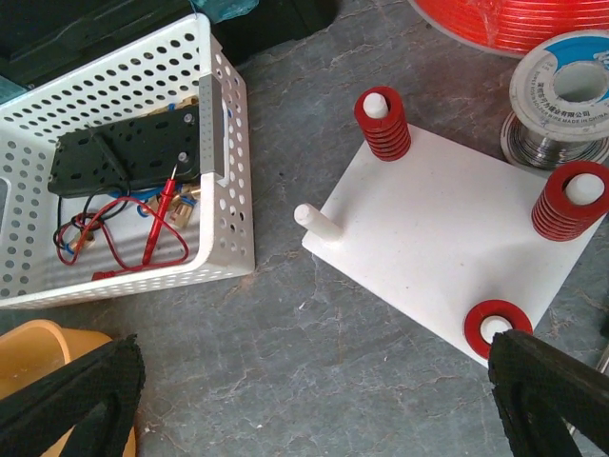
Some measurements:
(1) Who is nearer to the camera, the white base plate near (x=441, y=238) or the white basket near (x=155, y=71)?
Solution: The white base plate is nearer the lens.
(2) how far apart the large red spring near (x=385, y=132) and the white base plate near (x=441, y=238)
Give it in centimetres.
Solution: Straight line: 7.9 centimetres.
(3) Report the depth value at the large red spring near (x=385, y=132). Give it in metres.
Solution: Looks like 0.234 metres.
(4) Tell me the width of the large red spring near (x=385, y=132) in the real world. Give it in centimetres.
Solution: I'd estimate 2.7 centimetres.
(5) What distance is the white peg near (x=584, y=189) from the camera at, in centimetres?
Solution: Approximately 17.2 centimetres.
